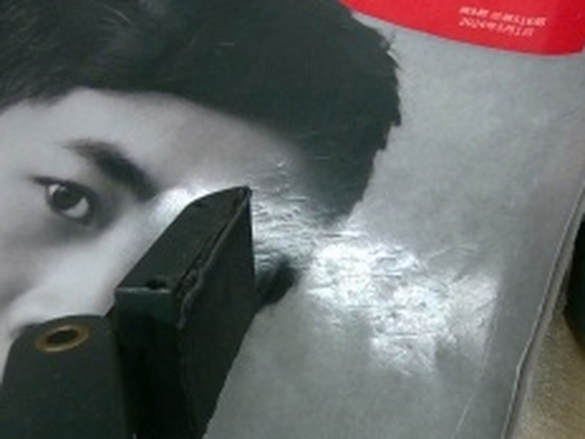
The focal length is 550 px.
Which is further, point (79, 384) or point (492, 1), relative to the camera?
point (492, 1)

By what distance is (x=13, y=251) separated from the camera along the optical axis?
104 millimetres

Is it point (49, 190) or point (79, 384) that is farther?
point (49, 190)

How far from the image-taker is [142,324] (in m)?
0.064

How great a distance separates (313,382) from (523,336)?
33 mm

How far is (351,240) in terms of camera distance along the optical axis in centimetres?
9.3

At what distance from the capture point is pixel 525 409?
9.2cm

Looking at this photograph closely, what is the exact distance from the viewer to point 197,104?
113 millimetres

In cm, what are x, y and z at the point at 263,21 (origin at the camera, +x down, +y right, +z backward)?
(-4.5, -0.6, -12.5)

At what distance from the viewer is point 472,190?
0.092 meters

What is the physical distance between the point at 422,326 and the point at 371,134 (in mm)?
37

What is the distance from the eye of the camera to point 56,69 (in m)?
0.124

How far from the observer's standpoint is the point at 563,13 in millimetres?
102

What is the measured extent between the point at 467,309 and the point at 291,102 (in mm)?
53

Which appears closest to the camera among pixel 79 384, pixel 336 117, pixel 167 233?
pixel 79 384

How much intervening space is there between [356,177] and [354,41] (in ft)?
0.119

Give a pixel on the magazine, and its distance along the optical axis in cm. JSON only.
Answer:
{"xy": [399, 142], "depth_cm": 10.0}

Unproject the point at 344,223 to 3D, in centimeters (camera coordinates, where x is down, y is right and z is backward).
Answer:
(0.1, 0.9, -9.5)
